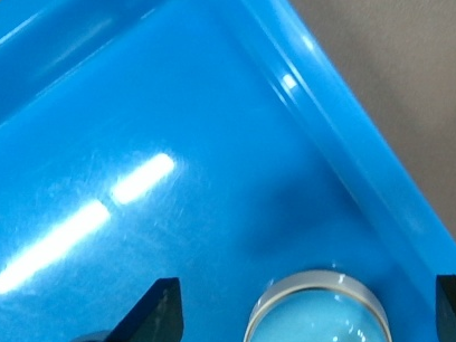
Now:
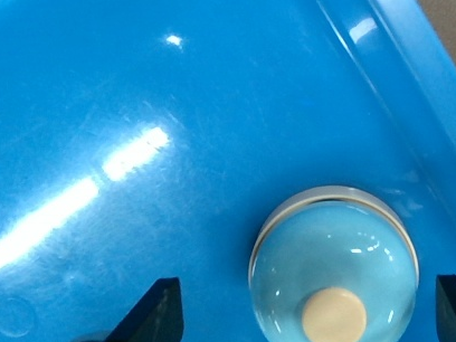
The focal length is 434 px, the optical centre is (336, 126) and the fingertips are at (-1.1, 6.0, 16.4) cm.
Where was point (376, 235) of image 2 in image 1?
[350, 319]
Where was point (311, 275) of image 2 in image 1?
out of view
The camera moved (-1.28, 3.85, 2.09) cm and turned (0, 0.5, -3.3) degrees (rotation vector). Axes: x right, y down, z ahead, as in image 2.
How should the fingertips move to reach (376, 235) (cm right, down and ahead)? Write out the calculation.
Match in image 1: (350, 319)
Lens distortion: small
With the camera's turn undone = (350, 319) rotated by (0, -0.5, 3.3) degrees = (335, 319)
Parallax in y = 319 - 235 = 84 px
Pixels from centre = 319 - 126 = 193 px
Depth = (focal length × move down - pixels from centre × move ahead) / parallax = (434 × 3.85 - 193 × 2.09) / 84 = (1670.9 - 403.37) / 84 = 1267.53 / 84 = 15.1 cm
Right of the camera = (x - centre x) × depth / focal length = (376 - 336) × 15.1 / 434 = 1.4 cm
Down from the camera = (y - centre y) × depth / focal length = (235 - 126) × 15.1 / 434 = 3.8 cm
Offset = (right, down, depth) - fingertips = (1.4, 3.8, 15.1) - (-1.1, 6.0, 16.4) = (2.5, -2.2, -1.3) cm
Is that point where the fingertips would close? no
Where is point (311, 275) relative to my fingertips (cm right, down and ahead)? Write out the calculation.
Match in image 1: out of view, so can't triangulate
Estimated depth ≈ 13.9 cm
Right of the camera = (x - centre x) × depth / focal length = (311 - 336) × 13.9 / 434 = -0.8 cm
Down from the camera = (y - centre y) × depth / focal length = (275 - 126) × 13.9 / 434 = 4.8 cm
Offset = (right, down, depth) - fingertips = (-0.8, 4.8, 13.9) - (-1.1, 6.0, 16.4) = (0.3, -1.2, -2.5) cm
Is that point where the fingertips would close? maybe
